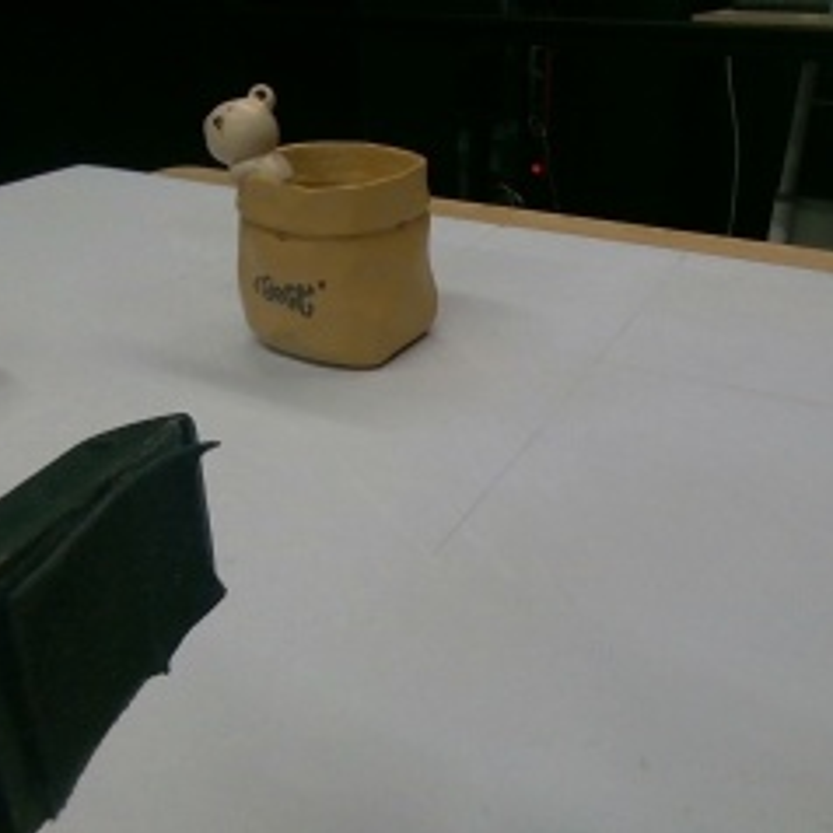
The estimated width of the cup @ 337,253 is 0.08 m.
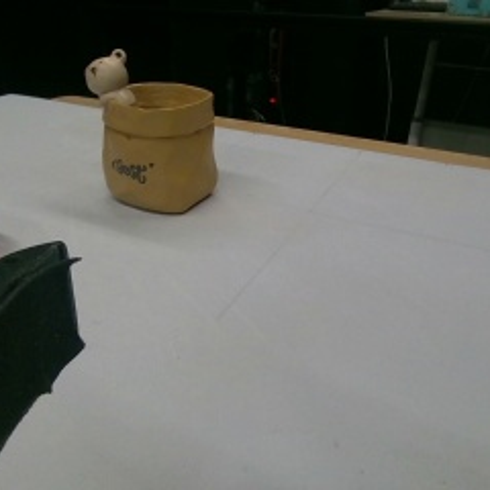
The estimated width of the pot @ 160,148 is 0.08 m.
